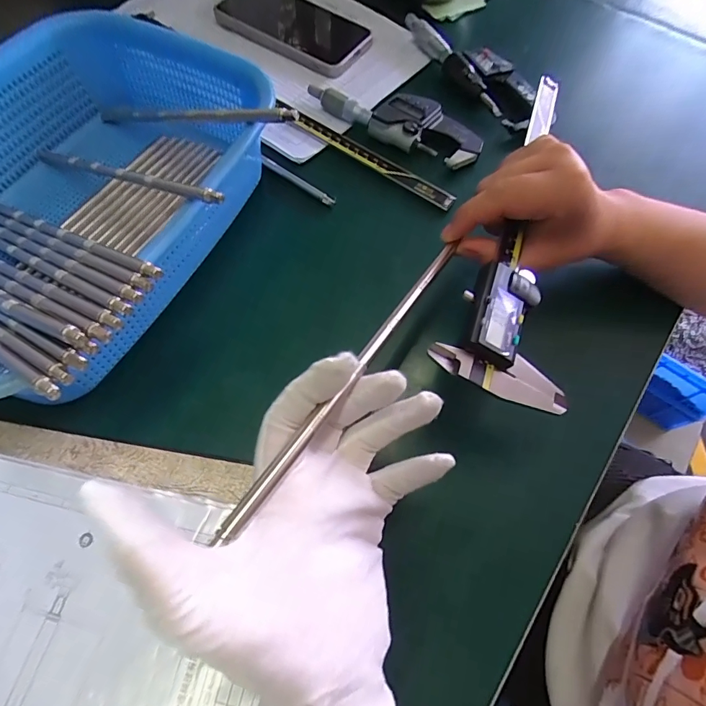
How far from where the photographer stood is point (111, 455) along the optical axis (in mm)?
268

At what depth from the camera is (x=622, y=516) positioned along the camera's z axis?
0.337 meters

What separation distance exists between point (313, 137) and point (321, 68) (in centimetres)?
8.2

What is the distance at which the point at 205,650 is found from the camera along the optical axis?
137 mm

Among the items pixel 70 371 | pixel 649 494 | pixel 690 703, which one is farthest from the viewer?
pixel 649 494

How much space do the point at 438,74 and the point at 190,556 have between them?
44.3 centimetres

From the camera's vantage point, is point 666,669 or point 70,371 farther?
point 70,371

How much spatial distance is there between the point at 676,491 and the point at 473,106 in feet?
1.198

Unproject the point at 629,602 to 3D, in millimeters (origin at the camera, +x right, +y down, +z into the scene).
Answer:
(177, 159, 279)

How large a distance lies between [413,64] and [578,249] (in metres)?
0.281

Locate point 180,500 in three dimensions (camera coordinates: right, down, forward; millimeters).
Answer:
(-93, 80, 237)

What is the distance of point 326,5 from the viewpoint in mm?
433

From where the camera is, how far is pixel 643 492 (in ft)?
1.137

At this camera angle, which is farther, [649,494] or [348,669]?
[649,494]

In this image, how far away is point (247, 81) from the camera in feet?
1.033

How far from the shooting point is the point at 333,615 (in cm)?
17.0

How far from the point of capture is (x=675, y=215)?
296 millimetres

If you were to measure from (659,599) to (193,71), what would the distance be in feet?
1.496

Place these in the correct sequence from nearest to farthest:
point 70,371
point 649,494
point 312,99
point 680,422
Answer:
point 70,371 → point 649,494 → point 312,99 → point 680,422

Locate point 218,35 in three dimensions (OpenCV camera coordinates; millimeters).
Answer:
(-133, -313, 431)

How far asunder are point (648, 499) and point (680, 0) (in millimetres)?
632

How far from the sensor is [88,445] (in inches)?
10.62

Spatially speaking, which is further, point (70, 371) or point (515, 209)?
point (70, 371)
